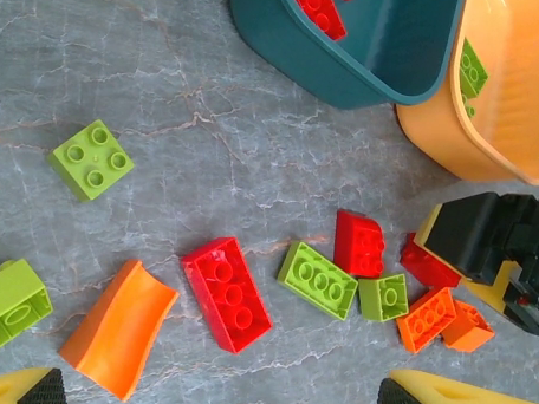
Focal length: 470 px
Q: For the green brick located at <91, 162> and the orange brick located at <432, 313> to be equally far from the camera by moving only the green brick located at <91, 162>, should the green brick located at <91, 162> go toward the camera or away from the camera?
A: Away from the camera
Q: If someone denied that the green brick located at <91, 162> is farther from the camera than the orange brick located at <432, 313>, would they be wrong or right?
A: Right
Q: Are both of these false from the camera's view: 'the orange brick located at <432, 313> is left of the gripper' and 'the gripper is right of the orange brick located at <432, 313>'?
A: Yes
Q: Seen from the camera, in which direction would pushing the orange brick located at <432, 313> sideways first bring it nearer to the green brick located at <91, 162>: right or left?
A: Left
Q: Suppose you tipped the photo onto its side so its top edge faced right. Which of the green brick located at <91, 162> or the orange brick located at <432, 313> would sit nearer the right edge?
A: The green brick
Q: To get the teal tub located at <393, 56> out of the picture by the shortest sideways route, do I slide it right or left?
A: Right
